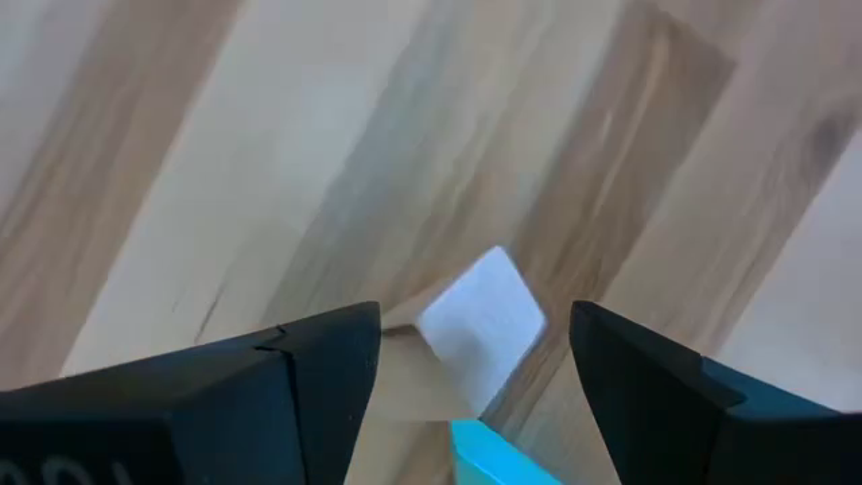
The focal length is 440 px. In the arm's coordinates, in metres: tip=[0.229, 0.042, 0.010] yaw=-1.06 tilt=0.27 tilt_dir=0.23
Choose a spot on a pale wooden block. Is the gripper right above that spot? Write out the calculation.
Pale wooden block: pixel (481, 321)
Going straight down, the gripper lands at: (474, 320)
Gap right in the picture ≈ 0.002 m
Gap up in the picture ≈ 0.000 m
Picture right, in the arm's axes = (cos(yaw), sin(yaw)) = (cos(-1.06), sin(-1.06)) = (0.489, -0.872)
Picture up, in the arm's axes = (-sin(yaw), cos(yaw)) = (0.872, 0.489)
Move = gap right × picture right + gap up × picture up = 0.002 × (0.489, -0.872) + 0.000 × (0.872, 0.489) = (0.001, -0.002) m
New position = tip + move = (0.229, 0.042) + (0.001, -0.002) = (0.230, 0.040) m
Length of the move = √(0.001² + (-0.002)²) = 0.002 m
Lined up (within 0.02 m)? 0.002 < 0.02, so yes
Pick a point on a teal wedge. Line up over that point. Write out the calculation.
Teal wedge: pixel (501, 456)
Going straight down, the gripper lands at: (474, 320)
Gap right in the picture ≈ 0.010 m
Gap up in the picture ≈ -0.042 m
Picture right, in the arm's axes = (cos(yaw), sin(yaw)) = (cos(-1.06), sin(-1.06)) = (0.489, -0.872)
Picture up, in the arm's axes = (-sin(yaw), cos(yaw)) = (0.872, 0.489)
Move = gap right × picture right + gap up × picture up = 0.010 × (0.489, -0.872) + (-0.042) × (0.872, 0.489) = (-0.032, -0.029) m
New position = tip + move = (0.229, 0.042) + (-0.032, -0.029) = (0.197, 0.013) m
Length of the move = √((-0.032)² + (-0.029)²) = 0.043 m
Lined up before the move (within 0.02 m)? 0.043 ≥ 0.02, so no
